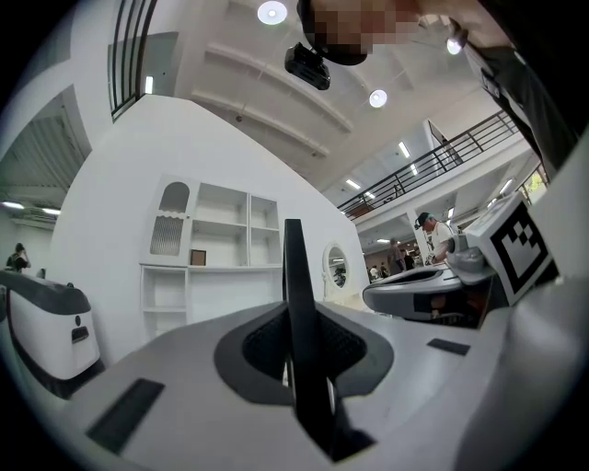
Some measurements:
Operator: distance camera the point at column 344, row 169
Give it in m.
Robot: Around 4.991 m.
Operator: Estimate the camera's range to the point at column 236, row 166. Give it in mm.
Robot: Around 1436 mm.
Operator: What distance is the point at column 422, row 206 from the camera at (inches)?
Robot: Around 115.3 in.
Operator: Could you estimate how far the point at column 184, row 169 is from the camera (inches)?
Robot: Around 41.0 in.
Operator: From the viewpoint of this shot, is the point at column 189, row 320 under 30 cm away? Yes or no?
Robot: No.
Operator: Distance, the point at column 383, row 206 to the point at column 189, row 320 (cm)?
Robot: Around 467.2 cm.
